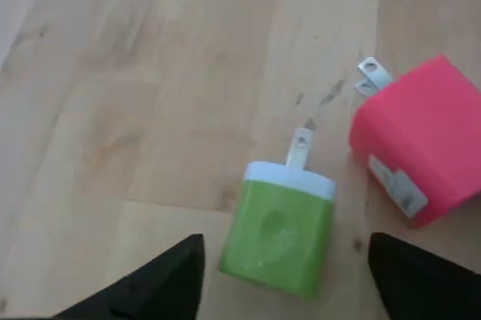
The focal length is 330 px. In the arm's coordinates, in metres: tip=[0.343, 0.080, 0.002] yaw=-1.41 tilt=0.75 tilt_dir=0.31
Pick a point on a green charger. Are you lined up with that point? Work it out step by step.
Green charger: pixel (276, 243)
Going straight down, the gripper lands at: (286, 244)
Offset right in the picture ≈ -0.002 m
Offset up in the picture ≈ -0.004 m
Picture right, in the arm's axes = (cos(yaw), sin(yaw)) = (cos(-1.41), sin(-1.41)) = (0.160, -0.987)
Picture up, in the arm's axes = (-sin(yaw), cos(yaw)) = (0.987, 0.160)
Move = offset right × picture right + offset up × picture up = -0.002 × (0.160, -0.987) + (-0.004) × (0.987, 0.160) = (-0.004, 0.001) m
New position = tip + move = (0.343, 0.080) + (-0.004, 0.001) = (0.339, 0.081) m
Distance to move = √((-0.004)² + 0.001²) = 0.004 m
Lined up (within 0.02 m)? 0.004 < 0.02, so yes
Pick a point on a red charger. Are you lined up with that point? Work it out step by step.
Red charger: pixel (437, 143)
Going straight down, the gripper lands at: (286, 244)
Offset right in the picture ≈ 0.043 m
Offset up in the picture ≈ 0.019 m
Picture right, in the arm's axes = (cos(yaw), sin(yaw)) = (cos(-1.41), sin(-1.41)) = (0.160, -0.987)
Picture up, in the arm's axes = (-sin(yaw), cos(yaw)) = (0.987, 0.160)
Move = offset right × picture right + offset up × picture up = 0.043 × (0.160, -0.987) + 0.019 × (0.987, 0.160) = (0.026, -0.039) m
New position = tip + move = (0.343, 0.080) + (0.026, -0.039) = (0.369, 0.041) m
Distance to move = √(0.026² + (-0.039)²) = 0.047 m
Lined up (within 0.02 m)? 0.047 ≥ 0.02, so no
